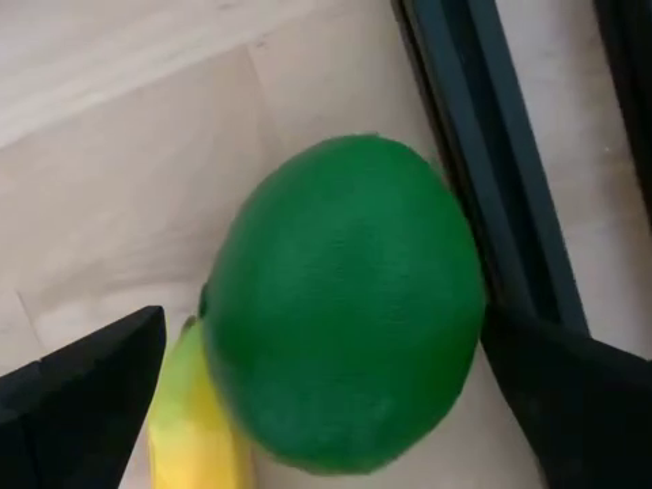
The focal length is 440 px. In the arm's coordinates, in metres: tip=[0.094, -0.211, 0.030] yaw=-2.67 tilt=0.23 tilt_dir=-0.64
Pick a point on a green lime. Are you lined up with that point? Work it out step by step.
Green lime: at (345, 302)
Spot straight below the gripper: (322, 321)
Gap right in the picture ≈ 0.004 m
Gap up in the picture ≈ 0.010 m
Picture right, in the arm's axes = (cos(yaw), sin(yaw)) = (cos(-2.67), sin(-2.67)) = (-0.891, -0.454)
Picture up, in the arm's axes = (-sin(yaw), cos(yaw)) = (0.454, -0.891)
Move = gap right × picture right + gap up × picture up = 0.004 × (-0.891, -0.454) + 0.010 × (0.454, -0.891) = (0.001, -0.011) m
New position = tip + move = (0.094, -0.211) + (0.001, -0.011) = (0.095, -0.222) m
Distance to move = √(0.001² + (-0.011)²) = 0.011 m
Lined up (within 0.02 m)? 0.011 < 0.02, so yes
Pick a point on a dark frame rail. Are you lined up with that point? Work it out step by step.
Dark frame rail: at (496, 162)
Spot straight below the gripper: (322, 321)
Gap right in the picture ≈ 0.046 m
Gap up in the picture ≈ 0.039 m
Picture right, in the arm's axes = (cos(yaw), sin(yaw)) = (cos(-2.67), sin(-2.67)) = (-0.891, -0.454)
Picture up, in the arm's axes = (-sin(yaw), cos(yaw)) = (0.454, -0.891)
Move = gap right × picture right + gap up × picture up = 0.046 × (-0.891, -0.454) + 0.039 × (0.454, -0.891) = (-0.023, -0.056) m
New position = tip + move = (0.094, -0.211) + (-0.023, -0.056) = (0.071, -0.267) m
Distance to move = √((-0.023)² + (-0.056)²) = 0.061 m
Lined up (within 0.02 m)? 0.061 ≥ 0.02, so no
